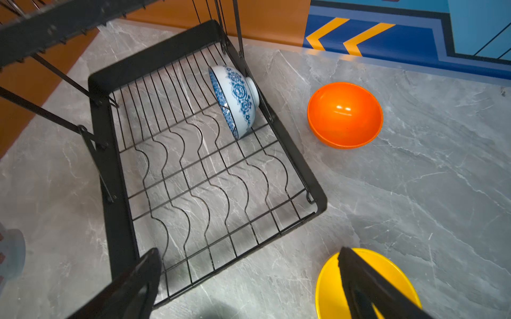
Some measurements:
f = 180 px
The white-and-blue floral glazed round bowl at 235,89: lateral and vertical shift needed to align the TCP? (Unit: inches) left: 0.7 in, up: 2.0 in
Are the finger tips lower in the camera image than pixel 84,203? yes
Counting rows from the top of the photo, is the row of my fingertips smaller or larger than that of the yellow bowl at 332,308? smaller
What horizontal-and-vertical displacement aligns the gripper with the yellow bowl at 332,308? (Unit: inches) right: 4.1 in, down: 6.8 in
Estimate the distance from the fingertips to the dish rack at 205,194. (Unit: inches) roughly 9.3 in
